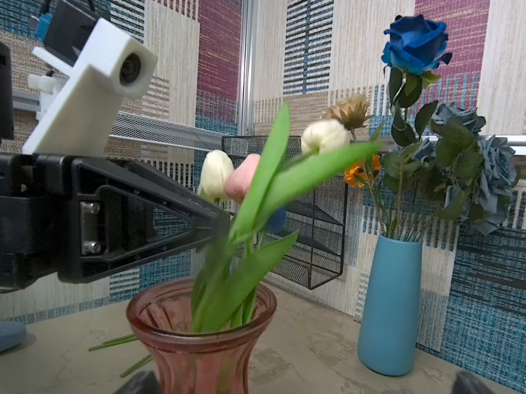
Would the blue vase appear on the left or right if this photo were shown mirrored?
left

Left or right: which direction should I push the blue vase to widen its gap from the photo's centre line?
right

